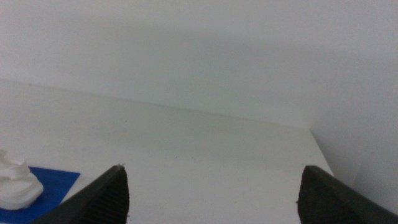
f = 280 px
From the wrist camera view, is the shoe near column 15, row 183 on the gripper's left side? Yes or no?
yes

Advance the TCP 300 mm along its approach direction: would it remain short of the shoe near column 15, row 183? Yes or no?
no

